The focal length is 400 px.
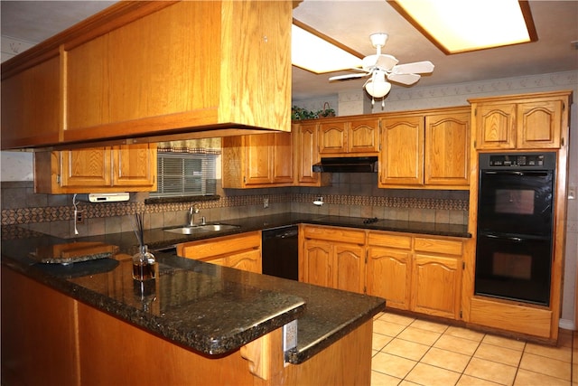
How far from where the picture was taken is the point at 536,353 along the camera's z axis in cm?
327

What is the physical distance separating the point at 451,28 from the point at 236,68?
228 centimetres

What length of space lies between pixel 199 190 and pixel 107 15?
2.94 metres

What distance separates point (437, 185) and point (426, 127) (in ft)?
2.02

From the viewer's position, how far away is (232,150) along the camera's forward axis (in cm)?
446

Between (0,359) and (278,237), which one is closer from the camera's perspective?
(0,359)

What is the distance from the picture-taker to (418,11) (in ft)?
8.28

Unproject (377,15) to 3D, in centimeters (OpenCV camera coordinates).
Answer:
(58, -115, 257)

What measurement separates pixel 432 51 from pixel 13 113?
3.06 meters

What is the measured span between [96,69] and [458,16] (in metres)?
2.27

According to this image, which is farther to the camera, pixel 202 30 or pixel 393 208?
pixel 393 208

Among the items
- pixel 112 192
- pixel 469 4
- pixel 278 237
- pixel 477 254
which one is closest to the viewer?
pixel 469 4

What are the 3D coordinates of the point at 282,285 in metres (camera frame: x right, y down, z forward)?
(-0.03, 0.43, 1.85)

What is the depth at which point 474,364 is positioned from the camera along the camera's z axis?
10.1 ft

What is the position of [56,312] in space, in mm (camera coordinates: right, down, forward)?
(-1214, 622, 2062)

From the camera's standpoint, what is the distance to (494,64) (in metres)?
3.59

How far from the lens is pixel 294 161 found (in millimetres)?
4992

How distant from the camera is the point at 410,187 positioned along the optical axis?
420 cm

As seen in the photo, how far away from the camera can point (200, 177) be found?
4.39 m

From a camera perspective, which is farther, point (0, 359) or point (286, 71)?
point (0, 359)

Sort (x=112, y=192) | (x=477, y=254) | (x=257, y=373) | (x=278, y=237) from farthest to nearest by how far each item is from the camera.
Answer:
(x=278, y=237)
(x=477, y=254)
(x=112, y=192)
(x=257, y=373)

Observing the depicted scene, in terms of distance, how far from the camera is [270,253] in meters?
4.23

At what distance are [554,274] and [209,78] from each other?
11.3 ft
